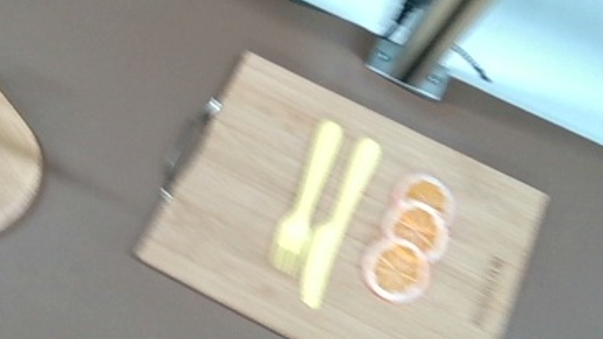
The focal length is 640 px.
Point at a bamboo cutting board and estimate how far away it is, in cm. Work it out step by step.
Position in the image: (237, 234)
Endpoints: (193, 155), (510, 314)
Size in the image = √((510 - 193)² + (314 - 155)²) = 355 px
Physical size ≈ 33.0 cm
Distance from the camera = focal length × physical size / size in the image = 640 × 33.0 / 355 = 59.5 cm
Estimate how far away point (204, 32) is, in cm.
67.9
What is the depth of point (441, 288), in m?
0.586
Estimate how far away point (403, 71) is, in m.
0.648
